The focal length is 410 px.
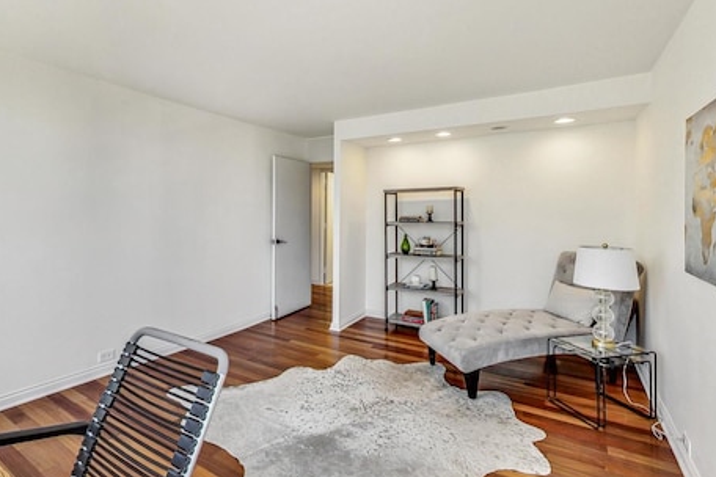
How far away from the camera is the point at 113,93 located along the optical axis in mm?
3192

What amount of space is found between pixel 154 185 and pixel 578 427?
12.2 feet

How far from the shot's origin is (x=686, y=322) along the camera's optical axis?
227 centimetres

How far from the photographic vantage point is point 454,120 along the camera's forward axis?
13.2 ft

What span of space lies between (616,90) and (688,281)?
5.98ft

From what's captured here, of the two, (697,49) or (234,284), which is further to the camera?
(234,284)

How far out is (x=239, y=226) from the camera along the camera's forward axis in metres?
4.58

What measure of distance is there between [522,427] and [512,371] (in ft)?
3.39

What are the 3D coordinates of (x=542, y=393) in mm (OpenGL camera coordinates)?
(1359, -1165, -3143)

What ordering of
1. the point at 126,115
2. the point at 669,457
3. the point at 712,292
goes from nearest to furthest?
the point at 712,292 < the point at 669,457 < the point at 126,115

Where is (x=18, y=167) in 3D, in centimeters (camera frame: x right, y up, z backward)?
(-230, 48, -259)

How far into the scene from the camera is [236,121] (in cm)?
449

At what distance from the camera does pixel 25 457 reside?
202 cm

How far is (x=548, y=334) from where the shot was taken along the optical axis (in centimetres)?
315

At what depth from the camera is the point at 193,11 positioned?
2121mm

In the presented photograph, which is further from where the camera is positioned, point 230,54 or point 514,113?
point 514,113

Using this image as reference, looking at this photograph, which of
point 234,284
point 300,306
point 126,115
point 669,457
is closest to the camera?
point 669,457

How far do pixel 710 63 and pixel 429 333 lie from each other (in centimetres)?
228

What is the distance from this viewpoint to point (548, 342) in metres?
3.13

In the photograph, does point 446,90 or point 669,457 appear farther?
point 446,90

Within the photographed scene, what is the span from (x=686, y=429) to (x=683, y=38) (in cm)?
209

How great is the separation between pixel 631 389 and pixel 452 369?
50.6 inches

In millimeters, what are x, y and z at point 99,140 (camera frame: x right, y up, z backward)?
(-2051, 770, -3097)
